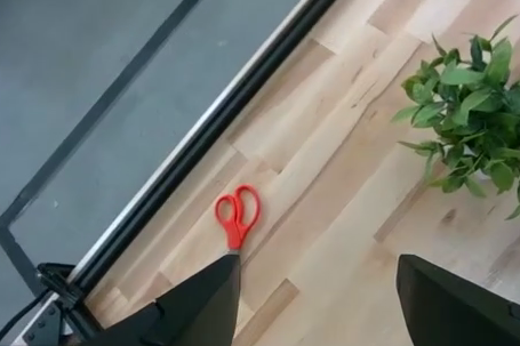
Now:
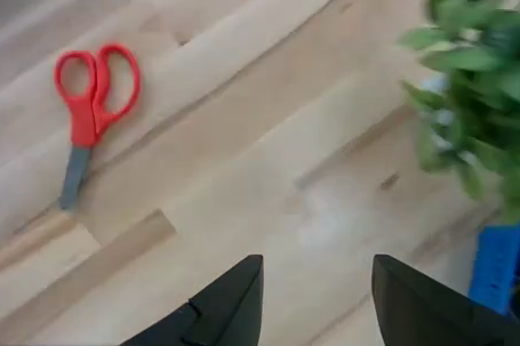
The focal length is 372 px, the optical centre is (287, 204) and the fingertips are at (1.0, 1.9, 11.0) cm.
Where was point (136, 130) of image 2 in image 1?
[262, 231]
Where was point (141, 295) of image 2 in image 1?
[284, 344]
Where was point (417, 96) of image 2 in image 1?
[416, 147]
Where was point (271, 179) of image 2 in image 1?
[355, 239]
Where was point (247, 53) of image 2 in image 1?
[318, 164]
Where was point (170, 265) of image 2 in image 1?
[300, 317]
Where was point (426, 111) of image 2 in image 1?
[429, 153]
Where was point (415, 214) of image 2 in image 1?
[482, 234]
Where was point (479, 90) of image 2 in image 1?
[449, 128]
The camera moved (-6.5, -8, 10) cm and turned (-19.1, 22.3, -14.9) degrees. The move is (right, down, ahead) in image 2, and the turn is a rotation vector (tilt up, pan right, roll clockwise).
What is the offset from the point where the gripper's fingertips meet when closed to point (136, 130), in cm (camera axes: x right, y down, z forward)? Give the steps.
In image 1: (262, 231)
Lens distortion: small
Corrected for the turn = (262, 231) rotated by (19.1, -22.3, 14.9) degrees = (111, 70)
Disparity in y = 70 - 130 = -60 px
Pixels from centre = 70 - 204 = -134 px
Depth = (focal length · move down - pixels from centre · move ahead) / disparity = (372 · (-8) - (-134) · 10) / (-60) = (-2976 - (-1340)) / (-60) = -1636 / (-60) = 27.3 cm
Right of the camera = (x - centre x) · depth / focal length = (136 - 287) · 27.3 / 372 = -11.1 cm
Down from the camera = (y - centre y) · depth / focal length = (130 - 204) · 27.3 / 372 = -5.4 cm
Offset = (right, down, depth) - fingertips = (-11.1, -5.4, 27.3) - (1.0, 1.9, 11.0) = (-12.1, -7.3, 16.3) cm
If I closed now, would that point be between the fingertips? no
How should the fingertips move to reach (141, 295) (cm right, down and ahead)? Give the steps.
In image 1: (284, 344)
Lens distortion: small
Corrected for the turn = (284, 344) rotated by (19.1, -22.3, 14.9) degrees = (114, 195)
Disparity in y = 195 - 295 = -100 px
Pixels from centre = 195 - 204 = -9 px
Depth = (focal length · move down - pixels from centre · move ahead) / disparity = (372 · (-8) - (-9) · 10) / (-100) = (-2976 - (-90)) / (-100) = -2886 / (-100) = 28.9 cm
Right of the camera ≈ -11.5 cm
Down from the camera ≈ 7.1 cm
Offset = (right, down, depth) - fingertips = (-11.5, 7.1, 28.9) - (1.0, 1.9, 11.0) = (-12.5, 5.2, 17.9) cm
If I closed now, would that point be between the fingertips? no
